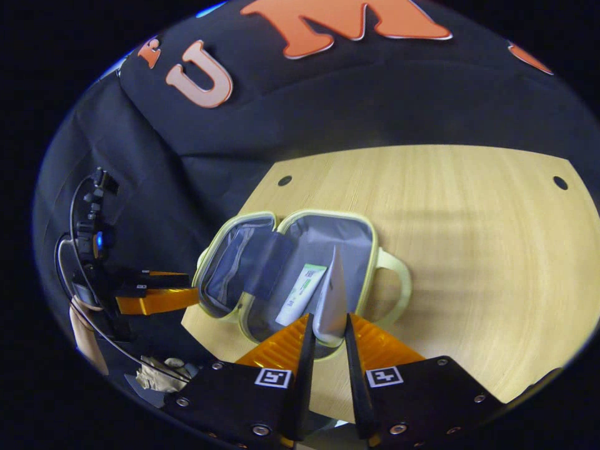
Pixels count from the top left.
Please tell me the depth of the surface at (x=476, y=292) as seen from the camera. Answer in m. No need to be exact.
About 0.21 m.
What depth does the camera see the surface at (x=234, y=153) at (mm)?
About 704 mm.
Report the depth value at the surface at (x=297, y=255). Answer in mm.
About 427 mm.
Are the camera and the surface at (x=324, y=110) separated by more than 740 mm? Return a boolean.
False
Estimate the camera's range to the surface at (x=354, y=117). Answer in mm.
About 429 mm.
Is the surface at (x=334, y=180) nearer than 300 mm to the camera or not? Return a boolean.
False
